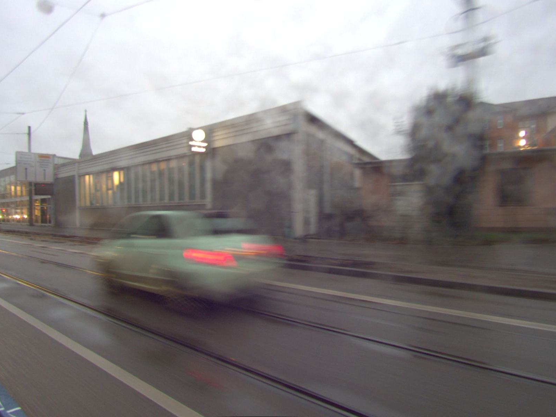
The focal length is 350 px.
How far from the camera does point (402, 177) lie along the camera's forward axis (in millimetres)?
16971

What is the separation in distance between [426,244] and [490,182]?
18.6 feet

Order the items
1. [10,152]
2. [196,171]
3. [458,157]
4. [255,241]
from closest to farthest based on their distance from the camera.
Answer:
[255,241]
[458,157]
[196,171]
[10,152]

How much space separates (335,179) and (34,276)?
15.2 m

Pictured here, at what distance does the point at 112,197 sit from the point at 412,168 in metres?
21.1

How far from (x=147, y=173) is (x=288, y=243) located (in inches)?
792

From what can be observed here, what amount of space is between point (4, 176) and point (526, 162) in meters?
54.2

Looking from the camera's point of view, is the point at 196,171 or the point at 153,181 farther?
the point at 153,181

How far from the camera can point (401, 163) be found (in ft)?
54.1

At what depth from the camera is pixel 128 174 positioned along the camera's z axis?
2462 cm

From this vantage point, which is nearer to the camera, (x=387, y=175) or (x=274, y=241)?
(x=274, y=241)

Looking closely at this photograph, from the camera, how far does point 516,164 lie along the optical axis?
14.9 m

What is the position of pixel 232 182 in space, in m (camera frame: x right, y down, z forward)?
(-2.34, -1.29, 17.77)

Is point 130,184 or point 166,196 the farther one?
point 130,184

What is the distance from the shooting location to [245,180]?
17139 mm

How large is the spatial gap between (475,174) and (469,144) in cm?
100

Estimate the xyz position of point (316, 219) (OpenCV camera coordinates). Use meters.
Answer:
(1.86, 0.50, 16.99)

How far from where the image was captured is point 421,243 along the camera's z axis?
1216 cm

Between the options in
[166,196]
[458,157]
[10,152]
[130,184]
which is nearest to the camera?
[458,157]

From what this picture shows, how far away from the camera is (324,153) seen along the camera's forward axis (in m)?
18.0

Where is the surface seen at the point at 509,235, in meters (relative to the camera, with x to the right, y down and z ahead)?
(8.24, 0.94, 12.81)

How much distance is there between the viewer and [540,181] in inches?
574

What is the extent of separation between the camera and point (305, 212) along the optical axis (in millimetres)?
15696
